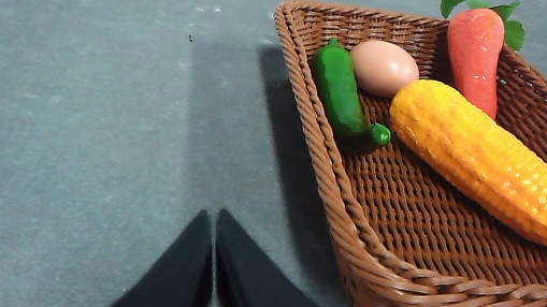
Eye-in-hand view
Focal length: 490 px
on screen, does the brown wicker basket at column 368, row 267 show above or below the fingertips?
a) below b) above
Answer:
a
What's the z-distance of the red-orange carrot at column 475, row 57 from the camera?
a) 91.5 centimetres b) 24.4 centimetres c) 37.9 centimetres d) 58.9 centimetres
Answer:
c
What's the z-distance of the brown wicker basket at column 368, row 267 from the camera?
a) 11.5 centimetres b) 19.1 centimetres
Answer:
b
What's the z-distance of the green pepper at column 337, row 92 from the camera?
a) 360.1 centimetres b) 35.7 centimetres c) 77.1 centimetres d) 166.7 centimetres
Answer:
b
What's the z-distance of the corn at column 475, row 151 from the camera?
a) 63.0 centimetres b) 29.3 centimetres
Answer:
b
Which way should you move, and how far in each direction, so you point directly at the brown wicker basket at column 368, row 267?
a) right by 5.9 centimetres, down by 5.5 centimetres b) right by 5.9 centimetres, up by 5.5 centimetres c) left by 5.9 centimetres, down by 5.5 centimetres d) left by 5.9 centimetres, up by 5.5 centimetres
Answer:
a
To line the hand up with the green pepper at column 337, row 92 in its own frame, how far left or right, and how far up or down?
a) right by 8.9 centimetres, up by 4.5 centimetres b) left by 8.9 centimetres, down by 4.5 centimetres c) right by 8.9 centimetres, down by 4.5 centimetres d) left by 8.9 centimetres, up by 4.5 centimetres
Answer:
c
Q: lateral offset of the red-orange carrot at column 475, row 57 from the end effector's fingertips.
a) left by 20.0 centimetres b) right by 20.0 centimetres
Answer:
b
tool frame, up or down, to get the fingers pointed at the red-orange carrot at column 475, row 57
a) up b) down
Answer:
b
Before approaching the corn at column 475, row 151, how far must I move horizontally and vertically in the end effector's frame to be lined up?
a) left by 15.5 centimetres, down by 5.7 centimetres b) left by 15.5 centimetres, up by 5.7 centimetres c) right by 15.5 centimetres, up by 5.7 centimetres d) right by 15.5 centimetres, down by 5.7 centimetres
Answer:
d
